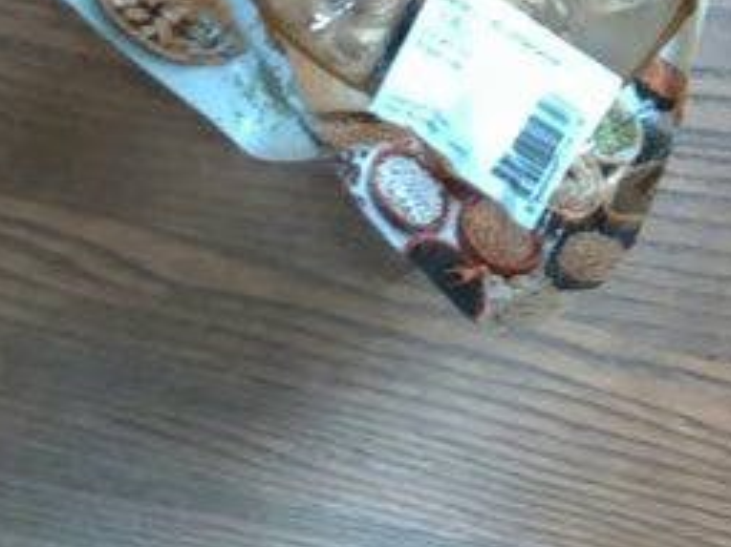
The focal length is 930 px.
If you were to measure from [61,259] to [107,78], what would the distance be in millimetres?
51

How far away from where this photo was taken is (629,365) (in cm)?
27.2

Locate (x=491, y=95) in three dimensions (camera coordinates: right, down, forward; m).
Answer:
(0.028, -0.039, 0.204)

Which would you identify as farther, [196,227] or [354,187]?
[196,227]

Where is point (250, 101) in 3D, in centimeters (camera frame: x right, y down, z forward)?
(-2.7, -4.0, 22.4)

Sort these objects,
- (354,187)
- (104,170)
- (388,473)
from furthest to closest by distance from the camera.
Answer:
(388,473), (104,170), (354,187)

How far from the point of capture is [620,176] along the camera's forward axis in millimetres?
216

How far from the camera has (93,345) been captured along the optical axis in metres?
0.266

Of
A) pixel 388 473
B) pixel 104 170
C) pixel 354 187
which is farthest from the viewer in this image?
pixel 388 473

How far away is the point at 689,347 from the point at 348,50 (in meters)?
0.139

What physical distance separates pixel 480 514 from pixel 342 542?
43 millimetres

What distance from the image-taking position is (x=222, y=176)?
25.7 centimetres

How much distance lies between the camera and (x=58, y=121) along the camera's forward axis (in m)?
0.252

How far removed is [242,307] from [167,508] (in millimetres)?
66

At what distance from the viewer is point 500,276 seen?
215mm

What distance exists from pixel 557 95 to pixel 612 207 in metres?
0.029

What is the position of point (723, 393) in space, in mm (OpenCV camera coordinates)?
(109, 37, 275)

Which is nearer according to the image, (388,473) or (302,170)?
(302,170)

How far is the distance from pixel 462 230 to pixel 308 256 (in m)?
0.059

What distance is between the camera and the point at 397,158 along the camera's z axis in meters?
0.216

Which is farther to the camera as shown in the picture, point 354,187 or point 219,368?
point 219,368

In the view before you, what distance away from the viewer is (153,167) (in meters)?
0.256

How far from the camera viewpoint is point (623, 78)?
0.692ft
